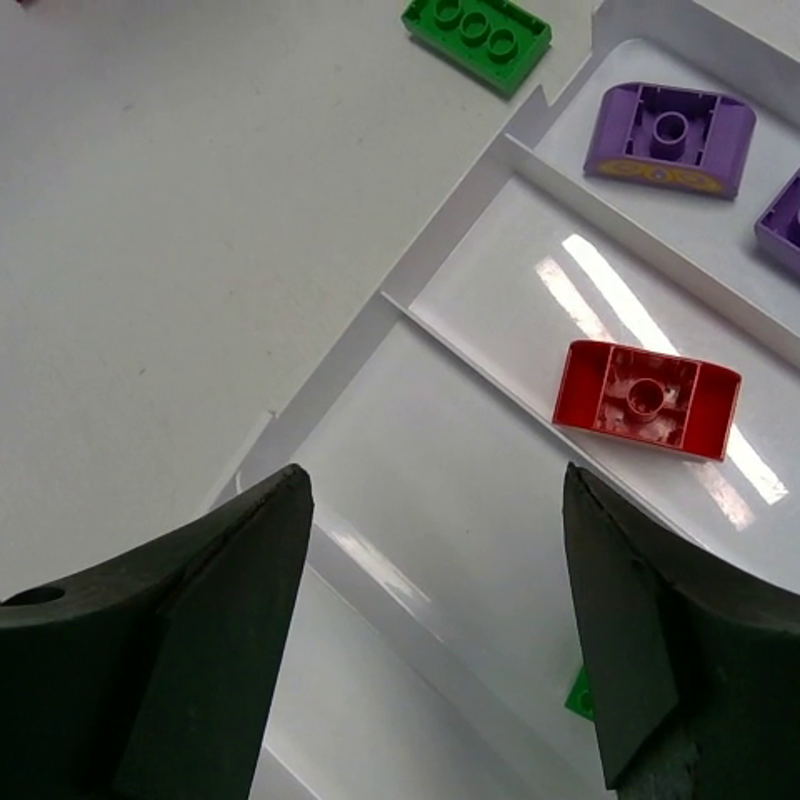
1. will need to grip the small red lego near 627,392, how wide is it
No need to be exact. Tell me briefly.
Somewhere near 3 cm.
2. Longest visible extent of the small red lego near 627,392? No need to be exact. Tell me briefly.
Looks like 6 cm.
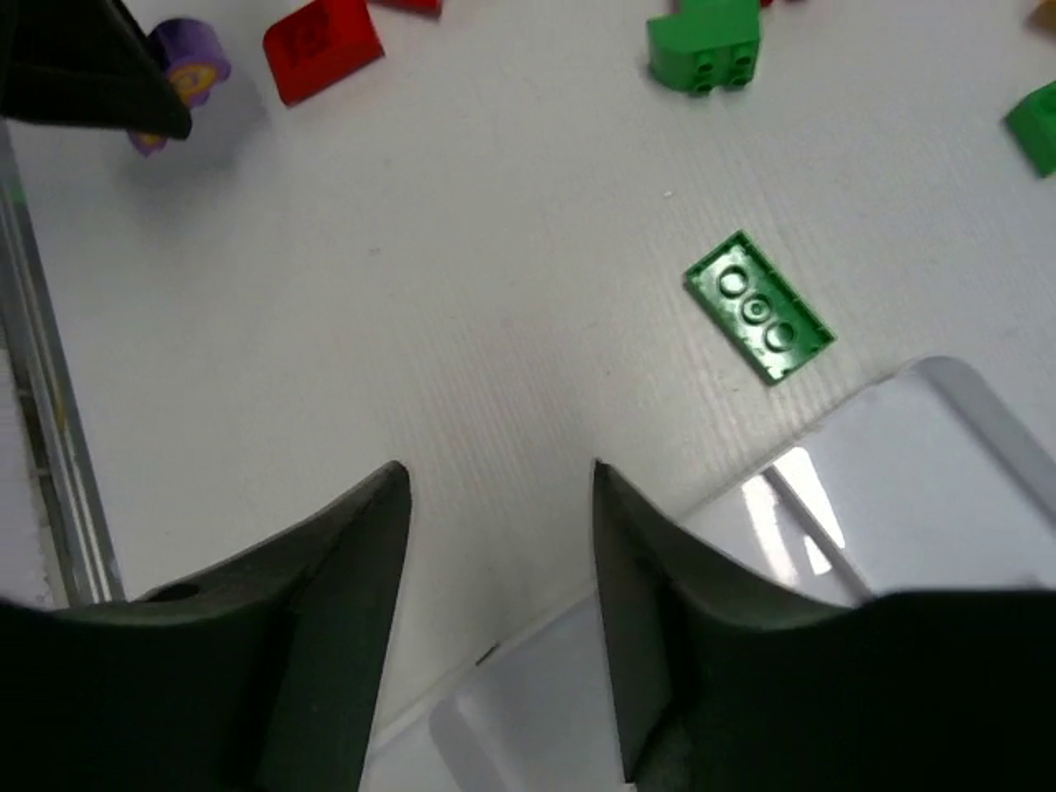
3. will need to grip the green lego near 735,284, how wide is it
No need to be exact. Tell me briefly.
Somewhere near 3 cm.
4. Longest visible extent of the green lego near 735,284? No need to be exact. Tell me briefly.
Looks like 6 cm.
